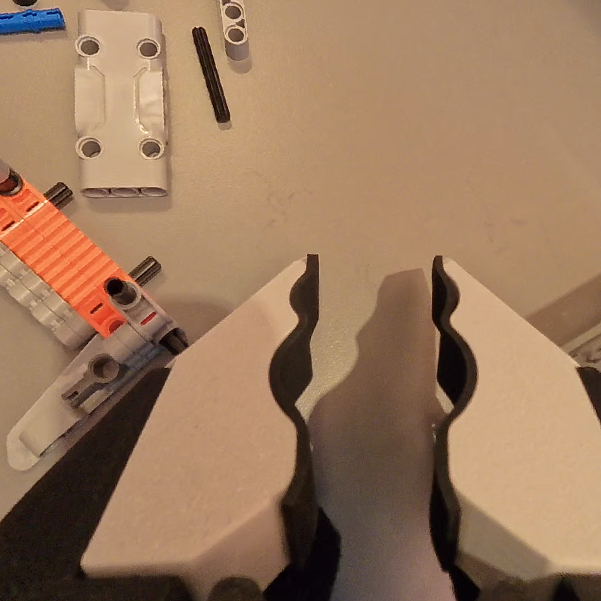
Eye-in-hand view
Next: depth of point 391,376 minus depth of point 559,600.
99 mm
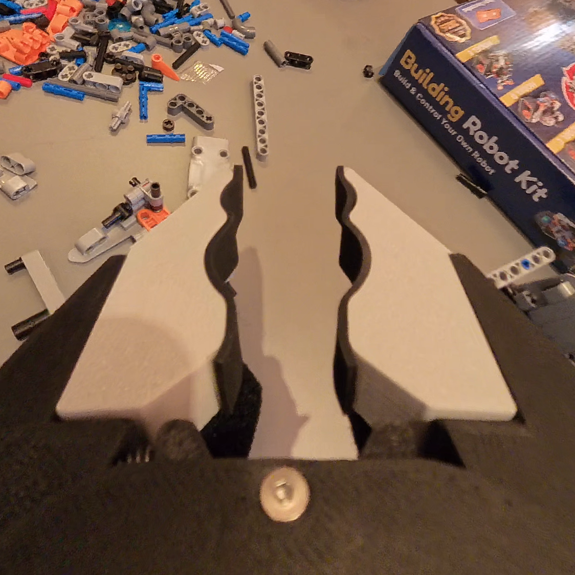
Next: depth of point 335,122 minus depth of point 23,547.
240 mm
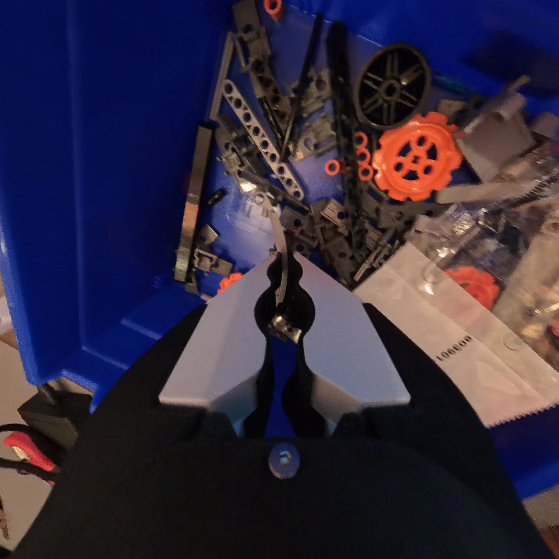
Next: depth of point 51,287 minus depth of point 310,362.
44 mm
